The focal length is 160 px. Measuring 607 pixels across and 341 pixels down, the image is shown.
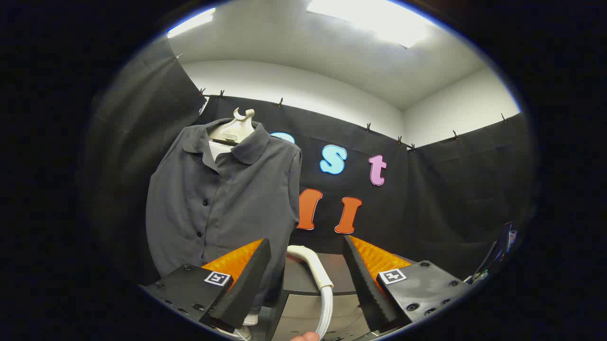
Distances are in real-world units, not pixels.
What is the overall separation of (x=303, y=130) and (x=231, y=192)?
97.5 cm

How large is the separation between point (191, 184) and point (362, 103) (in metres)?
2.52

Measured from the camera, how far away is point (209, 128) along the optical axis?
377mm

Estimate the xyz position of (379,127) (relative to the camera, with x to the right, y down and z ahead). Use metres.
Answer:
(1.102, -0.856, 2.072)

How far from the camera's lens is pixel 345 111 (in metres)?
1.97

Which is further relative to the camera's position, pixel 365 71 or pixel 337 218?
pixel 365 71

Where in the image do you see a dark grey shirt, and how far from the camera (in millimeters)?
(222, 203), 337 millimeters

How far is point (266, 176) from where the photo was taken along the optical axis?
1.272 feet

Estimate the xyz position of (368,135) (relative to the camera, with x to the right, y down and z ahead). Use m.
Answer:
(0.567, -0.434, 1.308)

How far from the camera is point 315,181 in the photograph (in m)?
1.10

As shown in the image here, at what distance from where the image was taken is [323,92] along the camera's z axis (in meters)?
1.95

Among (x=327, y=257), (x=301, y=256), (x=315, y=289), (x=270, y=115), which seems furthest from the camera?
(x=270, y=115)

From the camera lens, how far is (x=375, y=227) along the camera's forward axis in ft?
3.70

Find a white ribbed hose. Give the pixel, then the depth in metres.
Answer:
[320,280], 0.287 metres

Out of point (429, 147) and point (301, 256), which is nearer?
point (301, 256)

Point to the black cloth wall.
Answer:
[440, 190]

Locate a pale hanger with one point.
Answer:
(237,127)

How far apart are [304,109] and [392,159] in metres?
0.97

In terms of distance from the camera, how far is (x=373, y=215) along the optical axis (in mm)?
1143

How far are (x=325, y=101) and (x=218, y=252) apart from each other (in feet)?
7.25

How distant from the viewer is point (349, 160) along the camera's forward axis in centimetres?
118.9
